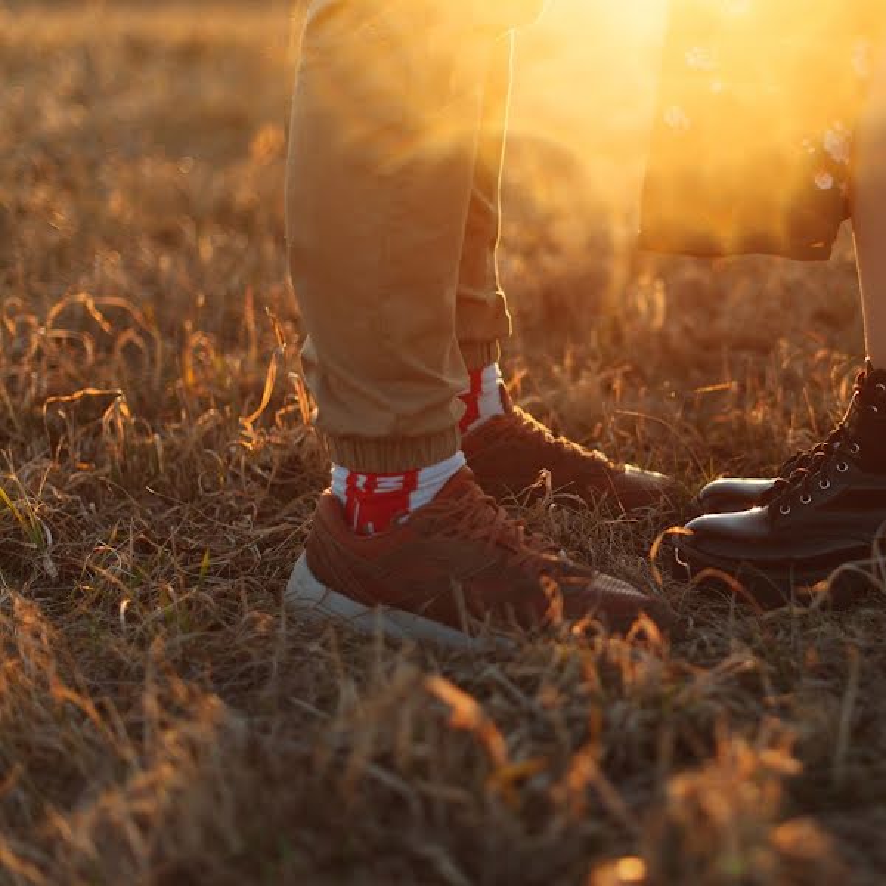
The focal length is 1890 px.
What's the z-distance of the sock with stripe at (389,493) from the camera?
150 centimetres from the camera.
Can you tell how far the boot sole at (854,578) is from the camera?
155 centimetres, roughly.
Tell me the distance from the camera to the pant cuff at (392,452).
That's 146 centimetres.
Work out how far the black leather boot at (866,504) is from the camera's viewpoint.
Its depth is about 155 centimetres.
